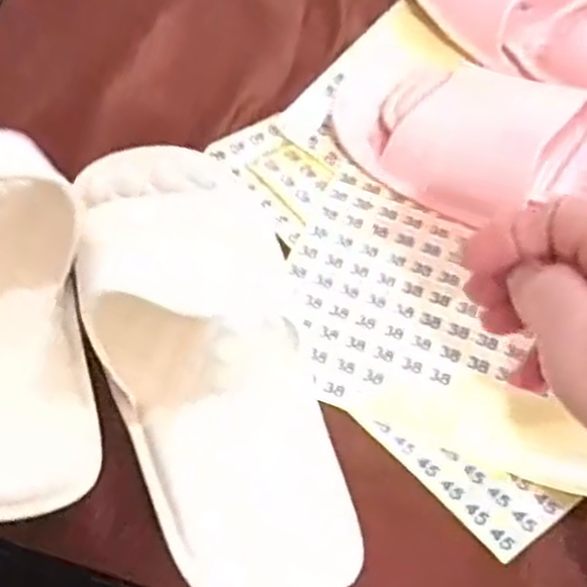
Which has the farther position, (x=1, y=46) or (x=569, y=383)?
(x=1, y=46)

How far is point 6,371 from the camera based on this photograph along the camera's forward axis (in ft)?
0.991

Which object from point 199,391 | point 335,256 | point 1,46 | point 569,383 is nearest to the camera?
point 569,383

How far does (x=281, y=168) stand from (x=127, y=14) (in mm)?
175

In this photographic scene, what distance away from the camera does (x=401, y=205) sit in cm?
43.4

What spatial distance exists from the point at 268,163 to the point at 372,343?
0.126 metres

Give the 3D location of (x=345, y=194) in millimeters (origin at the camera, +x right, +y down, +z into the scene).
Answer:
(25, -50, 437)

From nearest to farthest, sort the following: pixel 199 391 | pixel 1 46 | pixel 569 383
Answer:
pixel 569 383
pixel 199 391
pixel 1 46

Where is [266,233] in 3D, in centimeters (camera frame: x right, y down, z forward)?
(-1.6, -2.8, 39.8)

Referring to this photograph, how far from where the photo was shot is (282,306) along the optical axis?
0.381 metres

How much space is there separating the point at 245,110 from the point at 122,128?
0.243 feet

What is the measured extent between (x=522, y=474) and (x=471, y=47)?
27.7 cm

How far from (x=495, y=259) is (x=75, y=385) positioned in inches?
6.88

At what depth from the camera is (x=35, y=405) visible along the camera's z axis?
29.9 cm

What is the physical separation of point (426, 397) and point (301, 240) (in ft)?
0.343

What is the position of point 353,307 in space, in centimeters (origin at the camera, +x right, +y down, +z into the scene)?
(2.7, 0.9, 39.1)

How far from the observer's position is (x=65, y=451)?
11.59 inches

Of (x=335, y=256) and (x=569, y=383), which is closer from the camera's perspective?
(x=569, y=383)

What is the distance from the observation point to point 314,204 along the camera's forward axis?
0.431 meters

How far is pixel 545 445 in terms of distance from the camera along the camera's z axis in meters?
0.355

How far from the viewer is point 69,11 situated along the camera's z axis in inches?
20.48

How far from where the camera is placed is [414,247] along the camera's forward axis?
41.8cm
